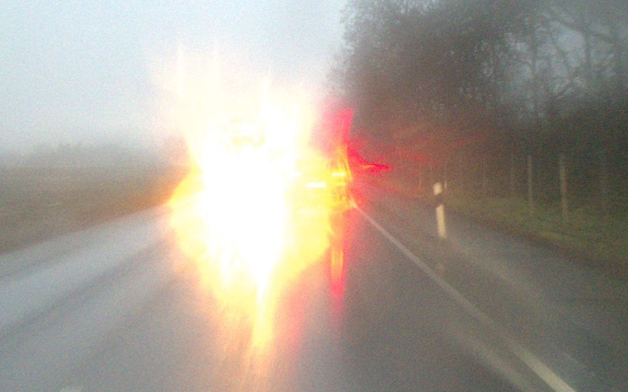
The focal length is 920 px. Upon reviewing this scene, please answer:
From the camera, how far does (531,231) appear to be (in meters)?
21.1

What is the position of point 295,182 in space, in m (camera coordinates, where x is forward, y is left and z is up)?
(22.80, 0.45, 0.32)

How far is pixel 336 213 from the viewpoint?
74.8 feet

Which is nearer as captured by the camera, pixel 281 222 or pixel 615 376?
pixel 615 376

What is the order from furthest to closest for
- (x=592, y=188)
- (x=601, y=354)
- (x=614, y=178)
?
(x=592, y=188) → (x=614, y=178) → (x=601, y=354)

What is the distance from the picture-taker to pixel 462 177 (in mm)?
41770

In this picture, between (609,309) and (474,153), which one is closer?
(609,309)

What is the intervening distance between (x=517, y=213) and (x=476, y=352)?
19.3m

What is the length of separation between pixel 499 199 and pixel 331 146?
11.2 m

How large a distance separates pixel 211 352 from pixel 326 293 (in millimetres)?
15428

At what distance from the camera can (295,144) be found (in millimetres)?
22766

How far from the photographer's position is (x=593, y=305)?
1079cm

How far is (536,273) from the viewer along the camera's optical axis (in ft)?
44.4

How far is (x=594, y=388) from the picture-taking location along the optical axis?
6.16 m

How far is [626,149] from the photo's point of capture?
23276mm

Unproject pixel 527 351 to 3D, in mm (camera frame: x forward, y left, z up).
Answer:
(7472, -1736, -1206)

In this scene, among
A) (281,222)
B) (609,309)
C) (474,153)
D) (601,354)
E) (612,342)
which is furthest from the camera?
(474,153)

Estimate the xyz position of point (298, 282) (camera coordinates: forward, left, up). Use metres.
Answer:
(22.58, 0.36, -2.03)

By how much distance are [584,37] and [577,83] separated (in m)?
1.40

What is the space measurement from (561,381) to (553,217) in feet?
60.2

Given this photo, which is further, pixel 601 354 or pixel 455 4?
pixel 455 4

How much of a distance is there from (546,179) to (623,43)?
4.53 m

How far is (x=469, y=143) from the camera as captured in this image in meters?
40.5
